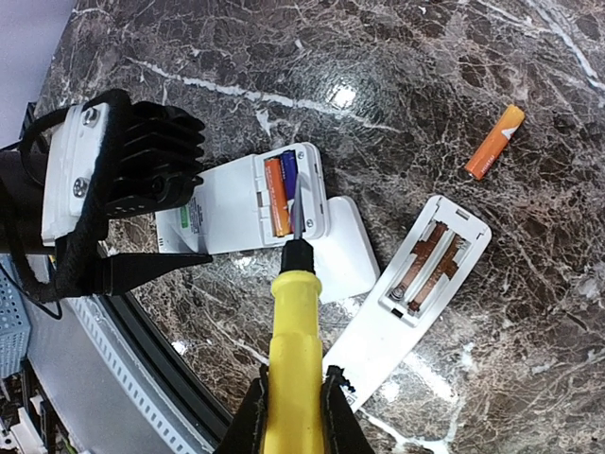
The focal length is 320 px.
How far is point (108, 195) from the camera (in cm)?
8.0
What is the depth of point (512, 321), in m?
0.141
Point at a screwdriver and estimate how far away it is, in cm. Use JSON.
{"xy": [293, 432], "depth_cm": 6.6}
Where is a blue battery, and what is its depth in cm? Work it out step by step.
Position in the image: (288, 156)
Edge pixels: (287, 151), (293, 198)
Size in pixels = sqrt((293 - 287)**2 + (198 - 151)**2) = 47 px
True size ~ 2.6 cm
Depth = focal length * true size / size in pixels = 320 * 2.6 / 47 = 17.7 cm
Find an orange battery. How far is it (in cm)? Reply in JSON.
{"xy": [513, 115], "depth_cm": 12.7}
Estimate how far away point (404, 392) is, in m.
0.170
